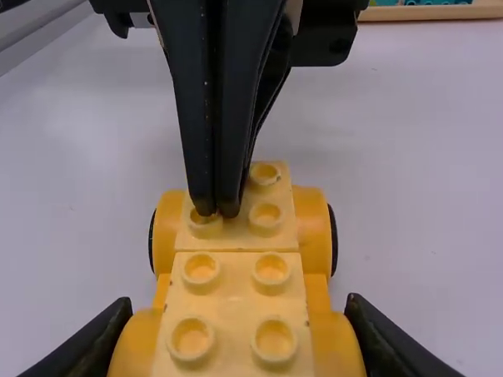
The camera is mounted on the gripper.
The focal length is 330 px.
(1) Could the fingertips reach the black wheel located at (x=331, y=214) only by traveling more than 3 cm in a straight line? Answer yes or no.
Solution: yes
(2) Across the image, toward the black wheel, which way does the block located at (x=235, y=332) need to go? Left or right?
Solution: right
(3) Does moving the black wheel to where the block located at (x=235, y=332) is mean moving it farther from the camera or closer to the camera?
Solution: closer
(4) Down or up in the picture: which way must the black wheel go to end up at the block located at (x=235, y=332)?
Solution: down
